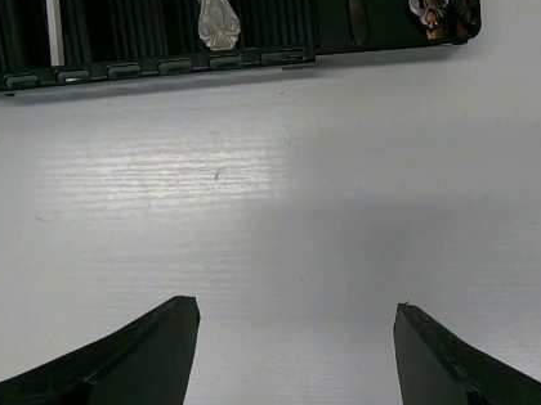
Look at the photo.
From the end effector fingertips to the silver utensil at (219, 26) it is 0.221 meters.
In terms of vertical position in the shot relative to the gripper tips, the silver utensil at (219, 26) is further up.
